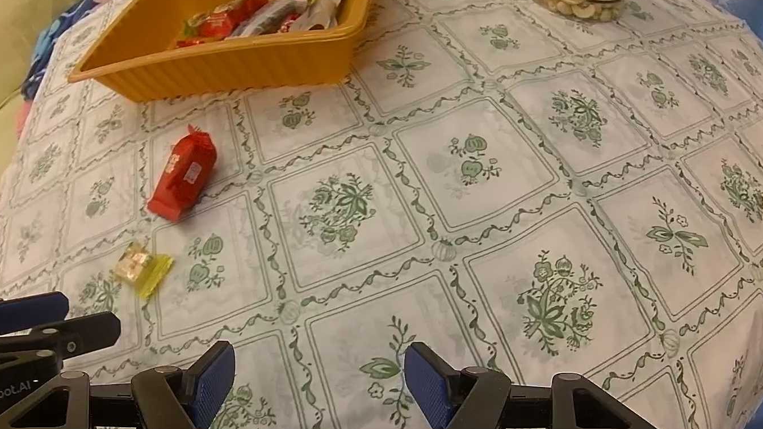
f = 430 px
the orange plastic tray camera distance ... 289 mm
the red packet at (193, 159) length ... 63 mm
